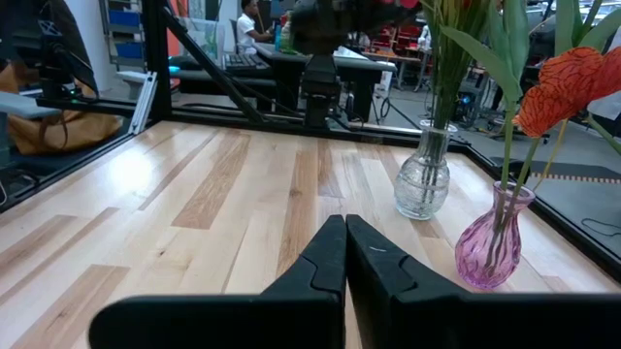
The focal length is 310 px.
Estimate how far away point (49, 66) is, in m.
0.727
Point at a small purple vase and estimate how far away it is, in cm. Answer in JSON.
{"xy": [488, 247], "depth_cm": 31.5}
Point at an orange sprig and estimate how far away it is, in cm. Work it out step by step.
Location: (580, 74)
Edges: (552, 59), (581, 109)
Apparent size = sqrt((581 - 552)^2 + (109 - 59)^2) = 58 px
True size ≈ 4.2 cm
Distance from the camera = focal length * true size / apparent size = 310 * 4.2 / 58 = 22.4 cm
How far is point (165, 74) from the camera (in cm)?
72.0
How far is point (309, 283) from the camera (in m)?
0.061
